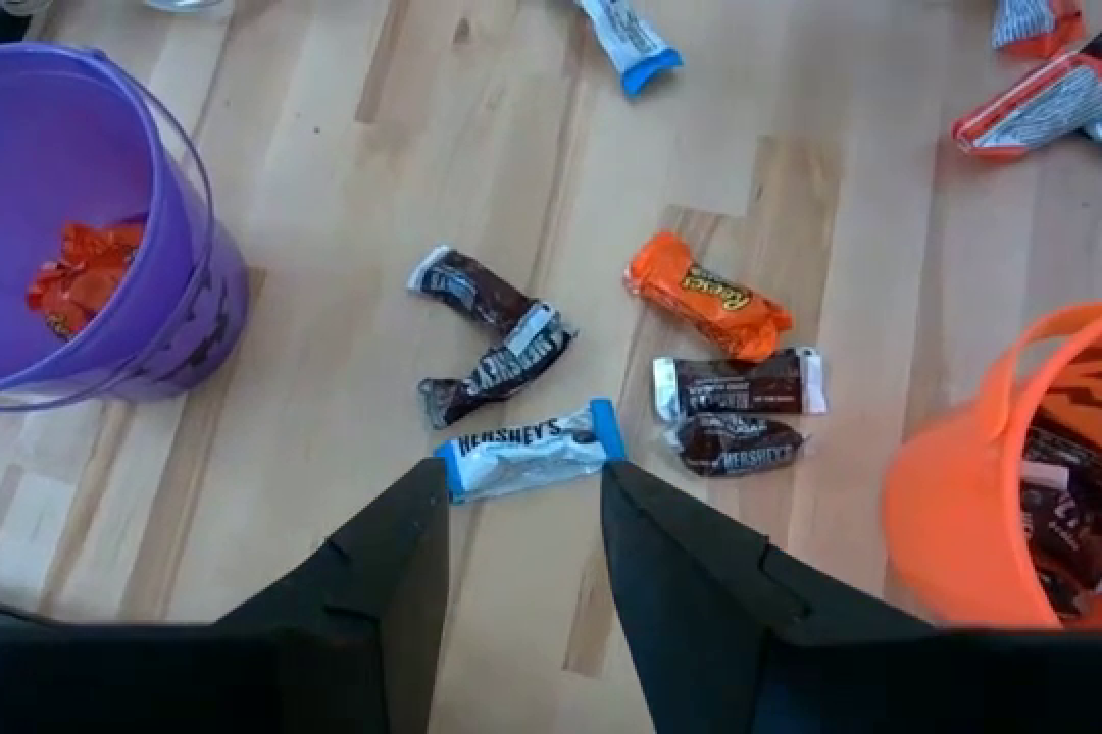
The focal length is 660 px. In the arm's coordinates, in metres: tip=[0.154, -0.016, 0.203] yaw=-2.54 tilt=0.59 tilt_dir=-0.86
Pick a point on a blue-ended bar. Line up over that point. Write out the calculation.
Blue-ended bar: pixel (525, 453)
Spot straight below the gripper: (523, 518)
Error right in the image ≈ 0.001 m
Error up in the image ≈ 0.028 m
Image right, in the arm's axes = (cos(yaw), sin(yaw)) = (cos(-2.54), sin(-2.54)) = (-0.824, -0.566)
Image up, in the arm's axes = (-sin(yaw), cos(yaw)) = (0.566, -0.824)
Move = error right × image right + error up × image up = 0.001 × (-0.824, -0.566) + 0.028 × (0.566, -0.824) = (0.015, -0.024) m
New position = tip + move = (0.154, -0.016) + (0.015, -0.024) = (0.169, -0.040) m
Distance to move = √(0.015² + (-0.024)²) = 0.028 m
Lined up to begin with (within 0.02 m)? 0.028 ≥ 0.02, so no
